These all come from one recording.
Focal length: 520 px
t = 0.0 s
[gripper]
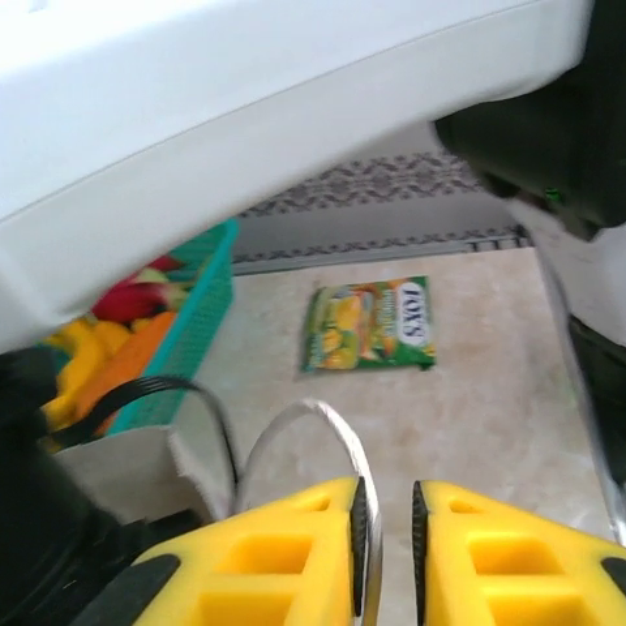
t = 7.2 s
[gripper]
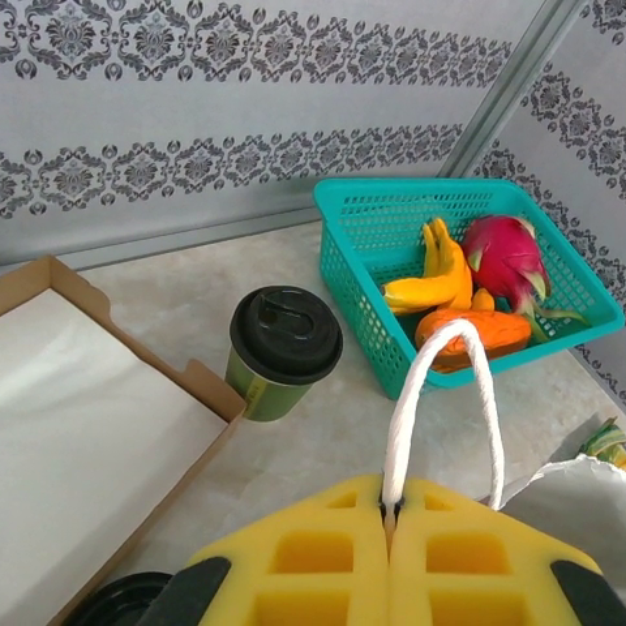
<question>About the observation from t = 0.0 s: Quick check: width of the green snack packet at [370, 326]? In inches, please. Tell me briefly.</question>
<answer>Around 5.7 inches across.</answer>
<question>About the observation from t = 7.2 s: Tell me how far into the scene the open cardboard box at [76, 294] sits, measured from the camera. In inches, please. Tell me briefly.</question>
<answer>16.9 inches.</answer>
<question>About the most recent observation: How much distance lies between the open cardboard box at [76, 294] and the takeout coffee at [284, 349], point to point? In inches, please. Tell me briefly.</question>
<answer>Looks like 7.9 inches.</answer>
